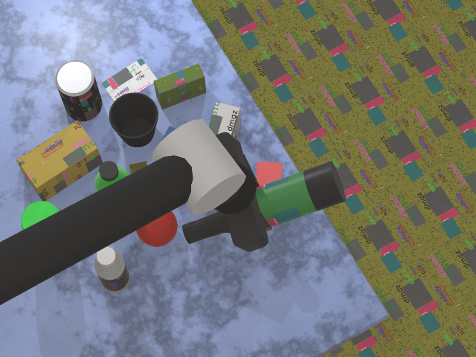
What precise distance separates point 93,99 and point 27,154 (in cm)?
14.8

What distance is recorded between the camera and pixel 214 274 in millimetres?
2110

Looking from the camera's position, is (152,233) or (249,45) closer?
(152,233)

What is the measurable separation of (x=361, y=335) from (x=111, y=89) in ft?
3.628

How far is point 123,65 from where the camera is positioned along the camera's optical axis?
2.242m

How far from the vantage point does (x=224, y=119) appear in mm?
2127

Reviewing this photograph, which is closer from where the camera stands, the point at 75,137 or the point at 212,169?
the point at 212,169

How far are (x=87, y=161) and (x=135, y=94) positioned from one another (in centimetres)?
14.0

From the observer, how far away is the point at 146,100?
2.146 meters

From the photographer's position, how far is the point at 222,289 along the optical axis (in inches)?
82.74

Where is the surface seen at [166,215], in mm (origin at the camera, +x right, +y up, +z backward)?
(-120, -61, -2083)

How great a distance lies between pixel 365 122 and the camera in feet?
10.559

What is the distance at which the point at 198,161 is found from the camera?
1455 millimetres

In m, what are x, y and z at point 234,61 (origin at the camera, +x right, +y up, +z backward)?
(-0.009, 0.308, -3.281)

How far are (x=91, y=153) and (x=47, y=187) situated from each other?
93mm

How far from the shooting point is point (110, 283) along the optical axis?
2.043 metres

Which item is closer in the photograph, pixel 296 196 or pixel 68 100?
pixel 296 196
